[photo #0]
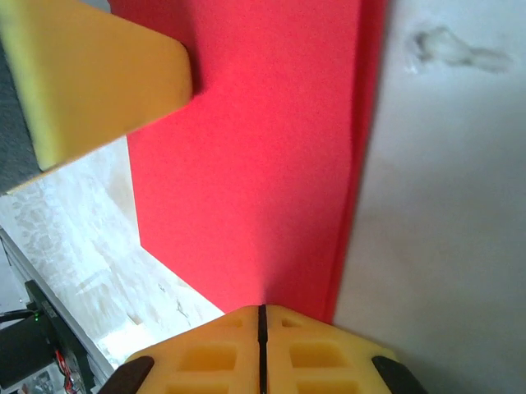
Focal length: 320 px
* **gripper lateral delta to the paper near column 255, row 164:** left 0.1 in
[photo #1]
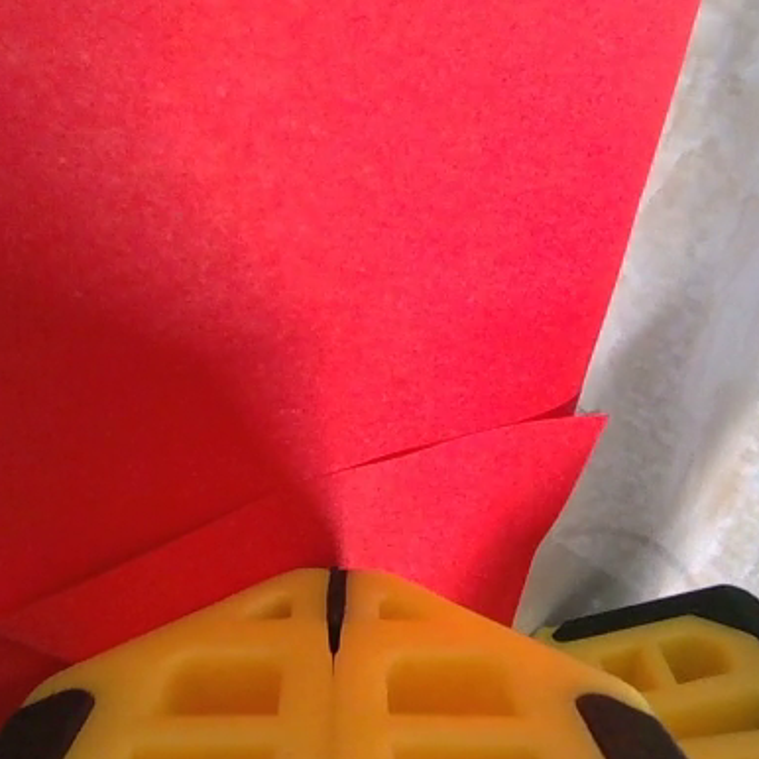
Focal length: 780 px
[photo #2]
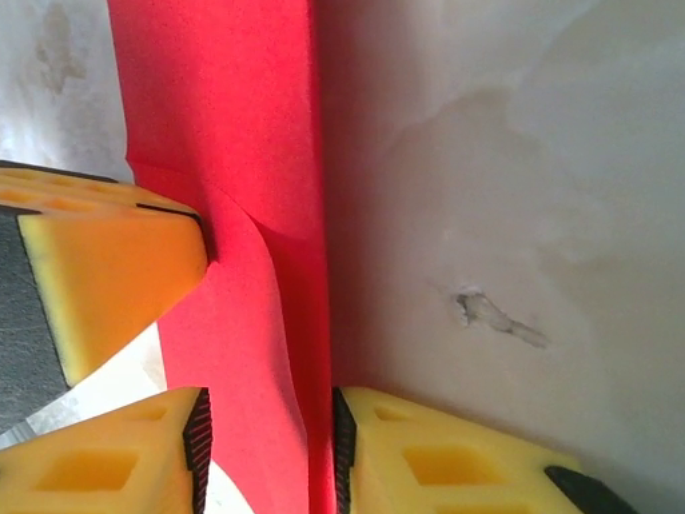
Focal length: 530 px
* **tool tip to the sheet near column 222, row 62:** 2.6 in
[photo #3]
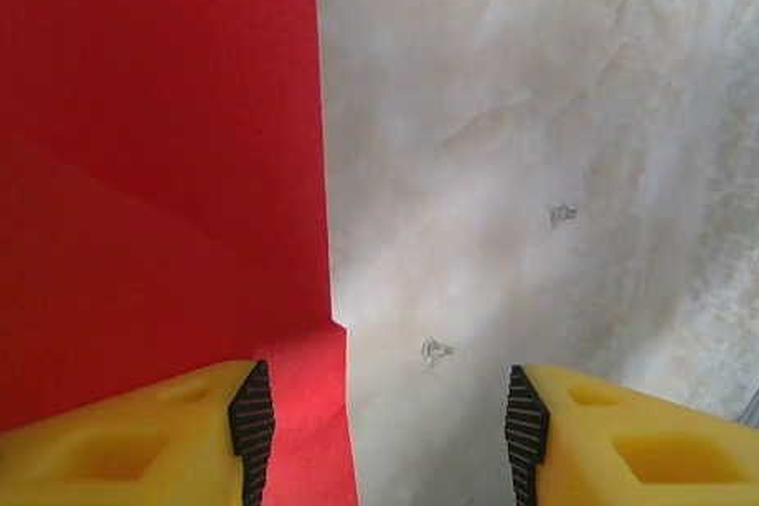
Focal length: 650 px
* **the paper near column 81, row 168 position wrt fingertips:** left 1.3 in; up 1.6 in; back 0.3 in
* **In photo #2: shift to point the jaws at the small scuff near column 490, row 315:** right 1.2 in; up 1.1 in
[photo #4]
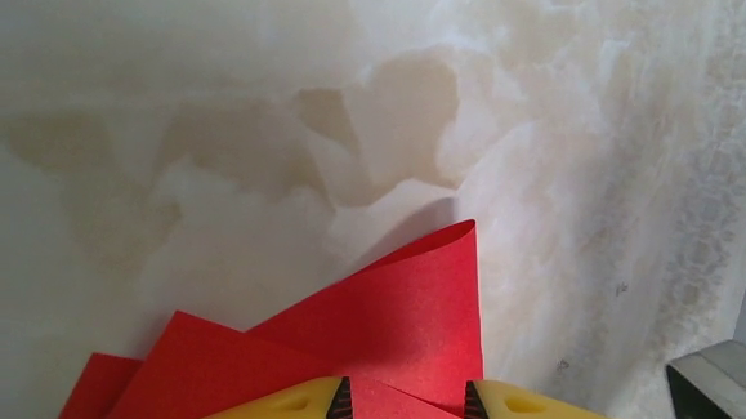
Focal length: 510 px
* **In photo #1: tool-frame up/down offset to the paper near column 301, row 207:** up 2.0 in
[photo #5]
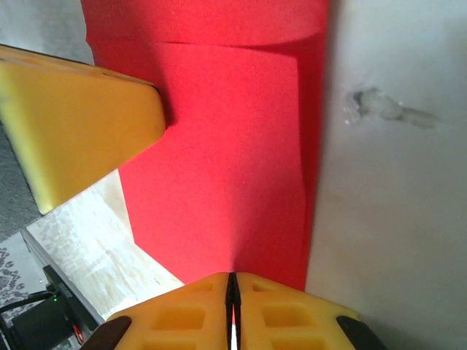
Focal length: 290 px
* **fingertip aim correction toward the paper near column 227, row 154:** left 0.1 in; up 1.8 in
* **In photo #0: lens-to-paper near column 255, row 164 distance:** 3.1 in
